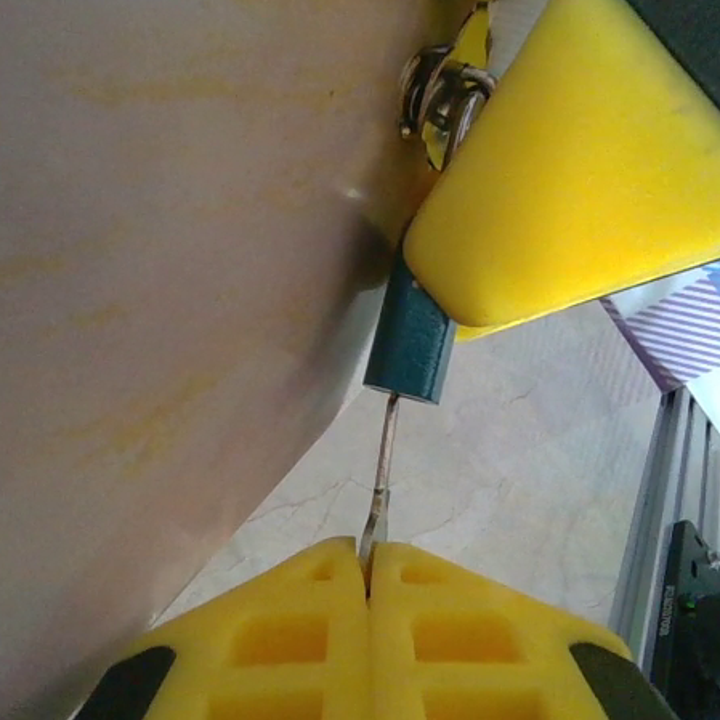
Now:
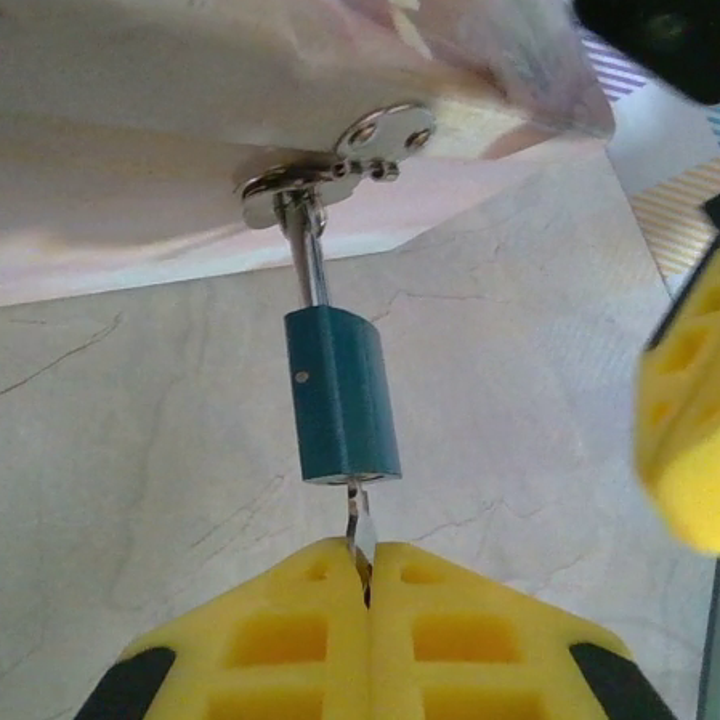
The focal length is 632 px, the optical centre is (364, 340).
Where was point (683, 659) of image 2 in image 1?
[588, 600]
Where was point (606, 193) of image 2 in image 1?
hidden
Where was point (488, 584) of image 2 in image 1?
on the gripper
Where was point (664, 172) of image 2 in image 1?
hidden
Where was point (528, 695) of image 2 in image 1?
on the gripper
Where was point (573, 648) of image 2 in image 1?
on the gripper
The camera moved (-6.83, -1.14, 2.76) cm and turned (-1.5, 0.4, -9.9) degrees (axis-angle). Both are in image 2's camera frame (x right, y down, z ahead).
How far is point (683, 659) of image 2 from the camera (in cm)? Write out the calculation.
Same point in image 1: (588, 600)
Lens distortion: small
Corrected for the turn = (588, 600) rotated by (1.5, -0.4, 9.9) degrees = (535, 614)
Parallax in x = 535 - 683 = -148 px
Pixels from centre = 535 - 364 = 171 px
Depth = (focal length * move right - pixels from centre * move ahead) / parallax = (632 * (-6.83) - 171 * 2.76) / (-148) = (-4316.56 - 471.96) / (-148) = -4788.52 / (-148) = 32.4 cm
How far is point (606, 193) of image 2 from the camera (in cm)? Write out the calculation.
Same point in image 1: hidden, so can't triangulate
Depth ~ 50.2 cm
